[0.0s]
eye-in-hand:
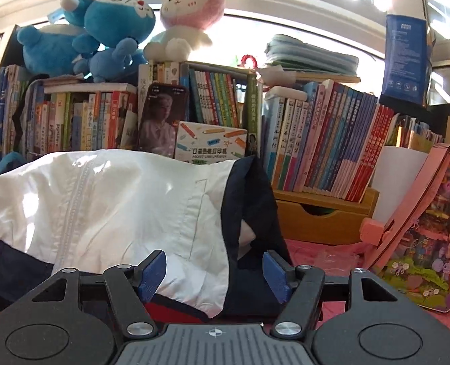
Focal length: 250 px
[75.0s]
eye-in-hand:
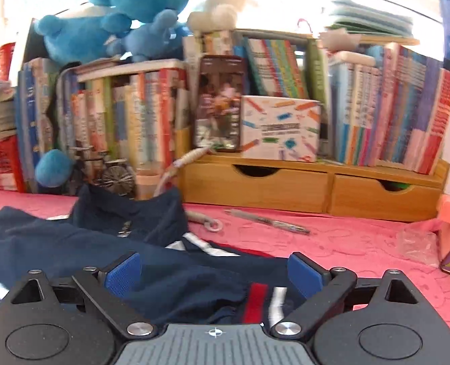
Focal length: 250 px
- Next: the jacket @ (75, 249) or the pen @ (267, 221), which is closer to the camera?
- Looks like the jacket.
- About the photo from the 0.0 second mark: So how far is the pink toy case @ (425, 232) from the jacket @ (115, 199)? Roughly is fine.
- I'd say 0.41m.
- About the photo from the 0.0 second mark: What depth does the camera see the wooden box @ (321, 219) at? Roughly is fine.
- About 0.44m from the camera.
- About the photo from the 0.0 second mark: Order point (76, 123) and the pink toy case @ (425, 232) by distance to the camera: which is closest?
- It's the pink toy case @ (425, 232).
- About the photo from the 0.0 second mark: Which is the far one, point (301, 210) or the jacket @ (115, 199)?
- Point (301, 210), it's more distant.
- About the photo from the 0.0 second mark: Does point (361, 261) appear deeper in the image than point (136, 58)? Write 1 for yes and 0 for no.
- 0
